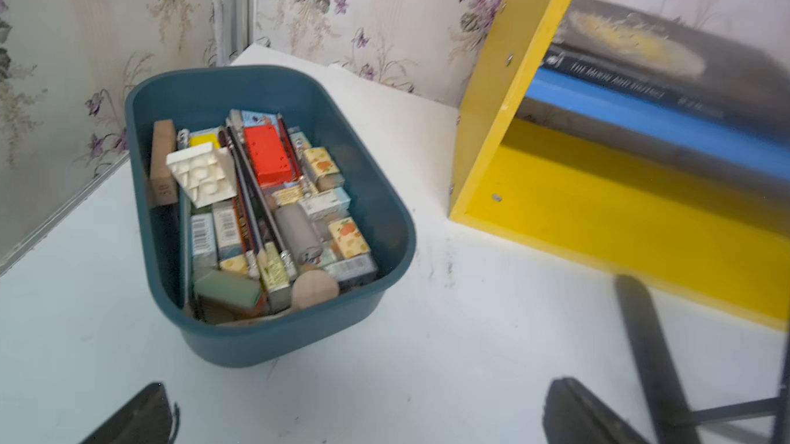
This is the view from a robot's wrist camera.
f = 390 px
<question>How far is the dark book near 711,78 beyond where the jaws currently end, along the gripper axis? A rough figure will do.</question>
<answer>23 centimetres more.</answer>
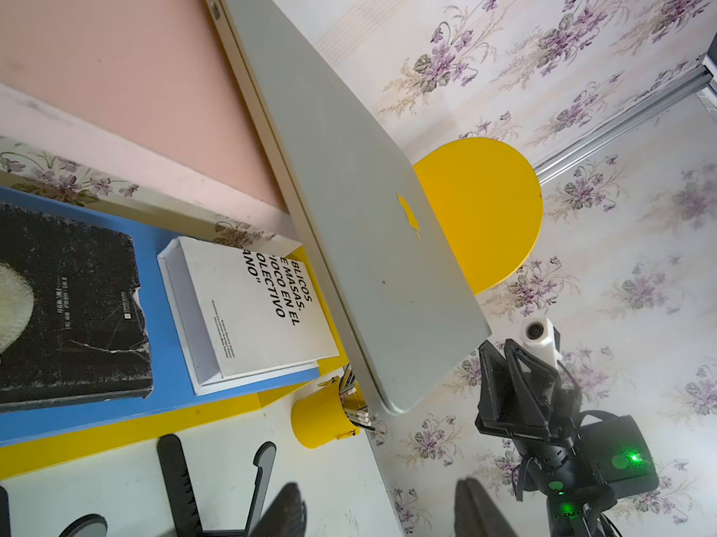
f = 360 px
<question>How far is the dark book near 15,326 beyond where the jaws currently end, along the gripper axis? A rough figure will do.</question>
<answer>15 centimetres more.</answer>
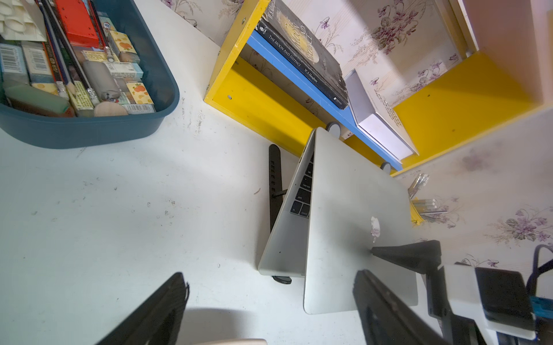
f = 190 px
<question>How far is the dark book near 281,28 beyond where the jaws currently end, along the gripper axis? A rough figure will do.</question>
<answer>32 centimetres more.</answer>
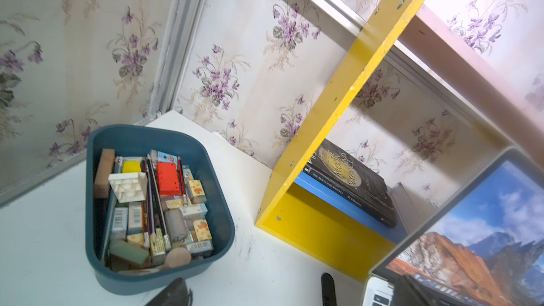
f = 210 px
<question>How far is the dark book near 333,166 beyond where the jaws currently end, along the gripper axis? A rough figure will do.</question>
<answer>32 centimetres more.</answer>
